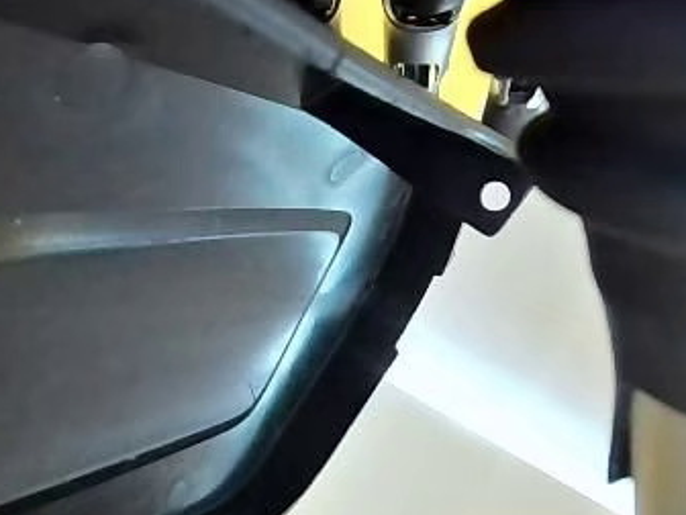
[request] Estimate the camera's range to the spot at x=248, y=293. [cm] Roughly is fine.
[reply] 12 cm
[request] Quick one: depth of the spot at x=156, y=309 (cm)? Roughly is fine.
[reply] 10 cm
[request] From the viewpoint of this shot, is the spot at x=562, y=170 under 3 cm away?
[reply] No
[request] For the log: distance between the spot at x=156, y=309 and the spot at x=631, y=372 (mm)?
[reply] 67 mm
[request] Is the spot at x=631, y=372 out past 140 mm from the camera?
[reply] No
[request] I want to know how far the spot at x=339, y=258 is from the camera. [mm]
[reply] 150 mm
